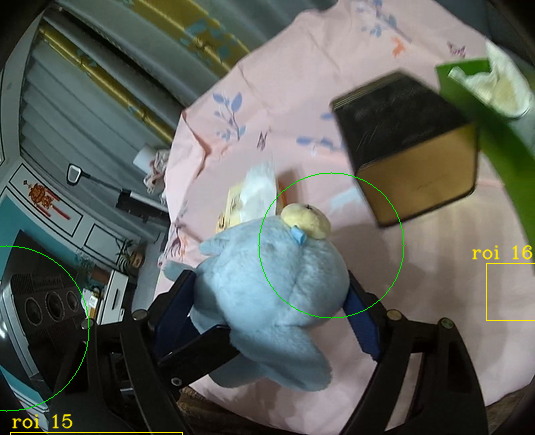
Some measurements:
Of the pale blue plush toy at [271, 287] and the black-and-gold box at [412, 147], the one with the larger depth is the black-and-gold box.
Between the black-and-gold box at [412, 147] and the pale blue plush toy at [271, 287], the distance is 13 centimeters.
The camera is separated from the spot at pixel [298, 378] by 7 centimeters.
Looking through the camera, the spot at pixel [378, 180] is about 14 centimeters away.
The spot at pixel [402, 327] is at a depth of 6 centimeters.
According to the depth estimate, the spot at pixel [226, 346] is 8 centimeters from the camera.
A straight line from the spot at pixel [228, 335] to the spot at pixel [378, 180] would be 14 centimeters long.
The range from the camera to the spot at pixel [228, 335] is 8 centimeters.
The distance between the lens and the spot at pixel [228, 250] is 10 centimeters.
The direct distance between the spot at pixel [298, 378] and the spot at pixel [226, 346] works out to 4 centimeters.
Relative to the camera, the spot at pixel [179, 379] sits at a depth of 6 centimeters.
